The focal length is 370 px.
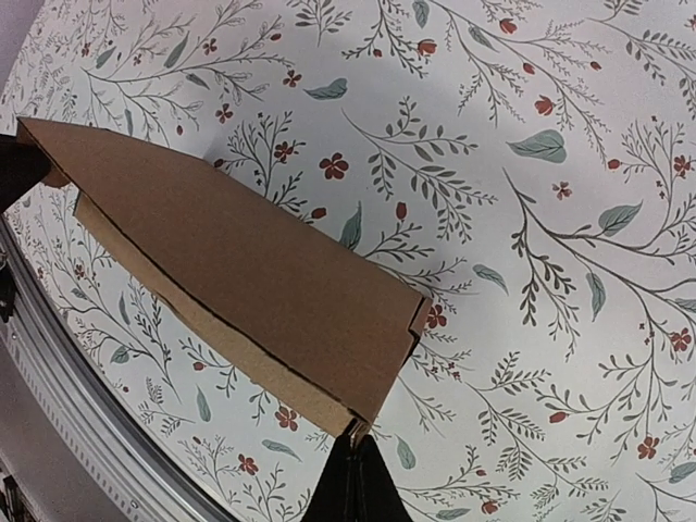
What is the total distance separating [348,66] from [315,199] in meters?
0.09

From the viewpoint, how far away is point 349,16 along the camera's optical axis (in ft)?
0.68

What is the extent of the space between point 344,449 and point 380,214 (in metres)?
0.15

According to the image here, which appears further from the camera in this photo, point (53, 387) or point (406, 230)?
point (53, 387)

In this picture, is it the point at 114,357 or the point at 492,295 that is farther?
the point at 114,357

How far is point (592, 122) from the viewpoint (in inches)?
6.75

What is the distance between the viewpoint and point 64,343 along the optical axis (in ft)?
1.03

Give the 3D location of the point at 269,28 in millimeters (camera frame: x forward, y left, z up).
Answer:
(223, 57, 162)

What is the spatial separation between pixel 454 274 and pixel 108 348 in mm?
304

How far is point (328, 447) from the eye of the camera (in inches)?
9.02

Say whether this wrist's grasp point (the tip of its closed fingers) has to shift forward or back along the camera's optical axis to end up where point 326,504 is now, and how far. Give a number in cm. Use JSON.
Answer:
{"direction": "back", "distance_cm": 3.2}

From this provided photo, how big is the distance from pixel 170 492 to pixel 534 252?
37.1 cm

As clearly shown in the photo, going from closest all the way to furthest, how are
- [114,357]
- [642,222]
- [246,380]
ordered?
[642,222]
[246,380]
[114,357]

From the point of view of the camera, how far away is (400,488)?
21.7 cm

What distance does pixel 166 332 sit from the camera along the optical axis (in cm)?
26.2

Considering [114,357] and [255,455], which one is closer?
[255,455]

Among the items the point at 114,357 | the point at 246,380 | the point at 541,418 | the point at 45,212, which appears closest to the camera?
the point at 541,418

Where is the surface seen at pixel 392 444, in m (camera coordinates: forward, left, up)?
(0.217, -0.027, -0.119)

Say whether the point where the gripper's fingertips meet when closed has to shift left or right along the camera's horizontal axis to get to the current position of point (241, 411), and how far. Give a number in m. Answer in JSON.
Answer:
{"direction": "left", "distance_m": 0.079}

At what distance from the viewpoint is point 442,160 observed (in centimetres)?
19.8

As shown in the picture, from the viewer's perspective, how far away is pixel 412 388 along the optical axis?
21.1 centimetres

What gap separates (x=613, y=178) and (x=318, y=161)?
0.578ft

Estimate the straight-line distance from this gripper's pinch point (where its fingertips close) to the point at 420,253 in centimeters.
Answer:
13.1

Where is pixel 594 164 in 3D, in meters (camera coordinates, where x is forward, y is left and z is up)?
(0.174, -0.138, 0.053)

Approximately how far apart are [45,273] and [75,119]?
0.17 m

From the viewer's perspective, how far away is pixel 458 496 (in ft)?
0.68

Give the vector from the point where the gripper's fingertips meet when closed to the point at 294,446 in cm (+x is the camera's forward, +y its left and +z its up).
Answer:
(14.3, 4.0, -7.9)
